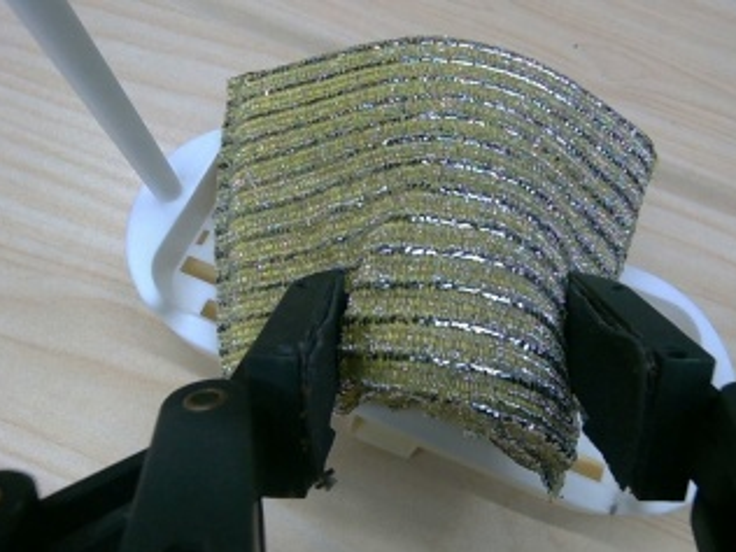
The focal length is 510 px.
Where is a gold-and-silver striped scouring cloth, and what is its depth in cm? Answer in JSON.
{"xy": [429, 222], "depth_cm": 9.1}
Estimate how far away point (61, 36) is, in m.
0.082
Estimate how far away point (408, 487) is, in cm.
14.2
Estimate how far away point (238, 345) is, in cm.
10.3
